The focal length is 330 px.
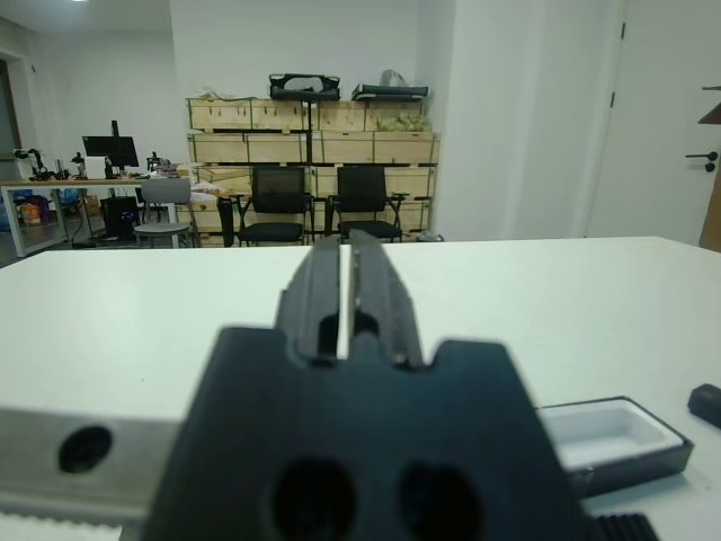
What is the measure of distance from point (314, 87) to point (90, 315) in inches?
104.59

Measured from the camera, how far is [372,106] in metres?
2.639

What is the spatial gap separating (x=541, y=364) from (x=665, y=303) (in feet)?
0.859

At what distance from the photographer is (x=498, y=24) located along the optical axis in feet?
7.169

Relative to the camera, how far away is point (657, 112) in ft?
6.150

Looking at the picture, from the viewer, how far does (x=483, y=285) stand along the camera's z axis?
1.552 feet

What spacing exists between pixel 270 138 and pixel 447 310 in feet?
8.447

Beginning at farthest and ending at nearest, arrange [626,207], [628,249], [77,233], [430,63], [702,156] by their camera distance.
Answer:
[77,233] → [430,63] → [626,207] → [702,156] → [628,249]

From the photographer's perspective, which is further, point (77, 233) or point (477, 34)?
point (77, 233)

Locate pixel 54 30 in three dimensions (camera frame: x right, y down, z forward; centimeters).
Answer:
(-293.2, -247.5, 327.1)

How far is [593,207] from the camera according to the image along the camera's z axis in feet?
7.736

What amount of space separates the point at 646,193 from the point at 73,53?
16.810 ft

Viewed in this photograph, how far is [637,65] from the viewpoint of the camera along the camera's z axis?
197.2 centimetres

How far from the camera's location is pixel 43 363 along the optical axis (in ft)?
0.993

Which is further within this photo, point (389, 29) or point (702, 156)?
point (389, 29)

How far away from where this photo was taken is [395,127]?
8.886 feet

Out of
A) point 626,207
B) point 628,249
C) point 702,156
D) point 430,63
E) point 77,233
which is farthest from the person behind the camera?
point 77,233

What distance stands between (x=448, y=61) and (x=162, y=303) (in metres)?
2.604

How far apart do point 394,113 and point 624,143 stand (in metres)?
1.569

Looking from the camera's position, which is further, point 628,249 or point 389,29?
point 389,29

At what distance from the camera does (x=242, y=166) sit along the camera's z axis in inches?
104.72

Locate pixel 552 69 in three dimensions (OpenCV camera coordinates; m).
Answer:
(1.429, -1.372, 2.222)

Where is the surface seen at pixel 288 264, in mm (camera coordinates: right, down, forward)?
(-89, -14, 572)
